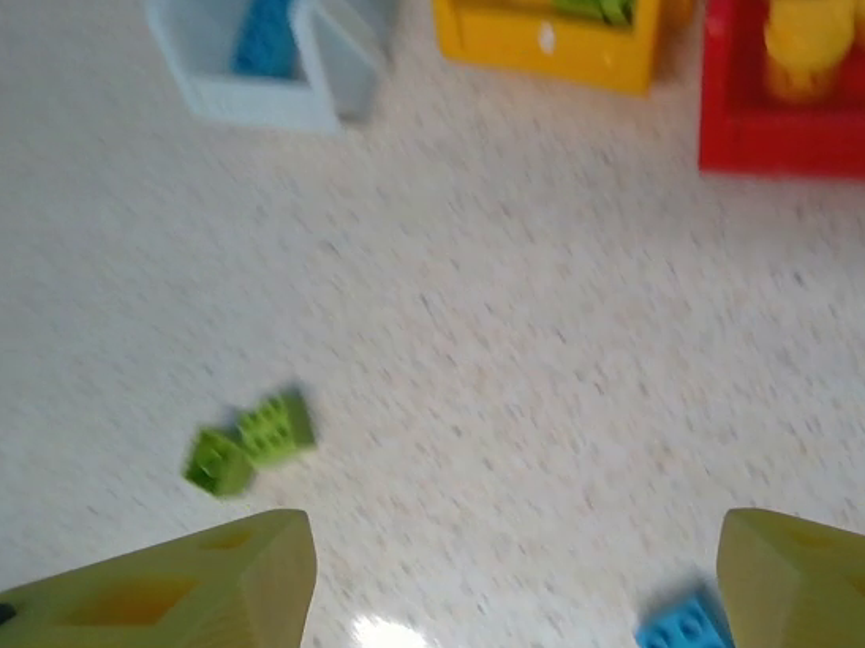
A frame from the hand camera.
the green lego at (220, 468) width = 4 cm.
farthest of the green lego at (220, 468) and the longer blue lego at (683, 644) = The green lego.
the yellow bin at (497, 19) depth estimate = 31 cm.
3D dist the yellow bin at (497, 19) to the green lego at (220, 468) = 29 cm.
